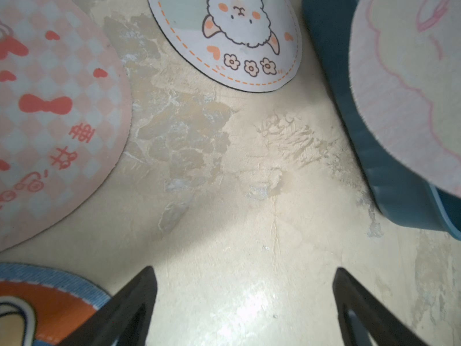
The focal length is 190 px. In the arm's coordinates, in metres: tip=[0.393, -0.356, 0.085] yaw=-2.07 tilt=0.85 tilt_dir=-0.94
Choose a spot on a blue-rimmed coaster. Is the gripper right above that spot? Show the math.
Blue-rimmed coaster: pixel (26, 300)
Spot straight below the gripper: (214, 259)
Gap right in the picture ≈ -0.102 m
Gap up in the picture ≈ -0.012 m
Picture right, in the arm's axes = (cos(yaw), sin(yaw)) = (cos(-2.07), sin(-2.07)) = (-0.479, -0.878)
Picture up, in the arm's axes = (-sin(yaw), cos(yaw)) = (0.878, -0.479)
Move = gap right * picture right + gap up * picture up = -0.102 * (-0.479, -0.878) + (-0.012) * (0.878, -0.479) = (0.038, 0.095) m
New position = tip + move = (0.393, -0.356) + (0.038, 0.095) = (0.431, -0.261) m
Distance to move = sqrt(0.038^2 + 0.095^2) = 0.102 m
Lined up (within 0.02 m)? 0.102 >= 0.02, so no
